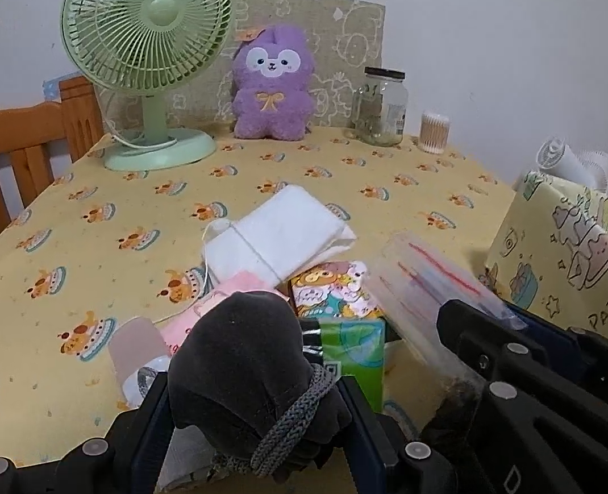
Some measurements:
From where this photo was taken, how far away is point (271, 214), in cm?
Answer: 23.4 cm
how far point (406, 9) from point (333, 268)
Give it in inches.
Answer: 25.5 in
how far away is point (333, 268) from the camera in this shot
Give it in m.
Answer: 0.219 m
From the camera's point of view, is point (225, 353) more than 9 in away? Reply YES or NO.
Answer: NO
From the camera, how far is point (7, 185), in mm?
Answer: 582 mm
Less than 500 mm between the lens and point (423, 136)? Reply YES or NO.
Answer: NO
